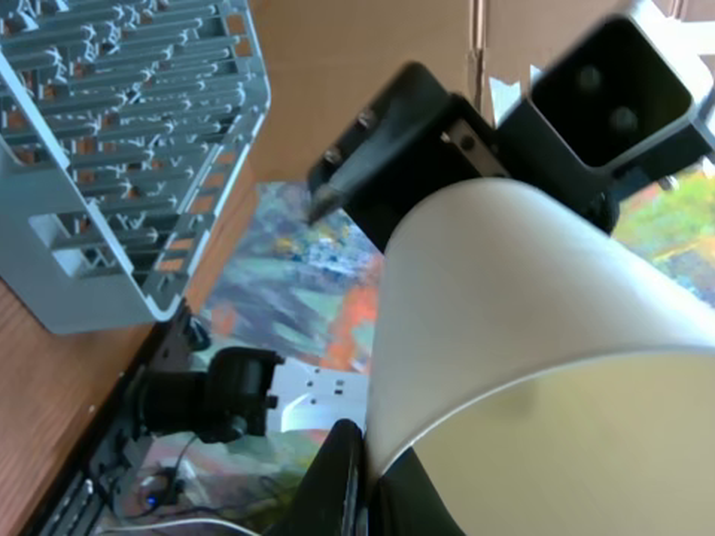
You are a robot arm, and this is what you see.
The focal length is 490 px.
**When you look at this photo, can you tell me which of the two, pixel 198,81 or pixel 279,413, is positioned farther away from the camera that took it?**
pixel 198,81

**I want to know how far pixel 66,277 is from the camera.**
about 382 mm

**How far off is pixel 417,23 from whoever took this picture?**
about 776 mm

**what is distance of pixel 367,33 to the camera**
about 791 mm

